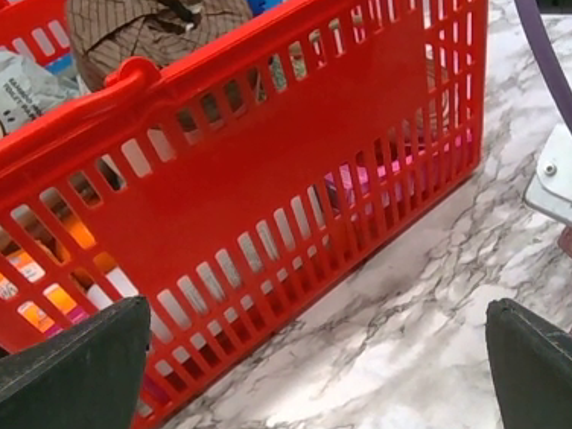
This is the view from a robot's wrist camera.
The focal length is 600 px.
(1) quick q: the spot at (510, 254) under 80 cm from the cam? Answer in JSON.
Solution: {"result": true}
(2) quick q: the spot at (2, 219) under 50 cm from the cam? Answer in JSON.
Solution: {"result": true}
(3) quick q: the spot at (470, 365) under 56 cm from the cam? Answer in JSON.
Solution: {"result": true}
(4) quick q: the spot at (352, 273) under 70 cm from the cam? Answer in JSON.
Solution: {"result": true}
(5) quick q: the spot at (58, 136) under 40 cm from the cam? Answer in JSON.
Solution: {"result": true}
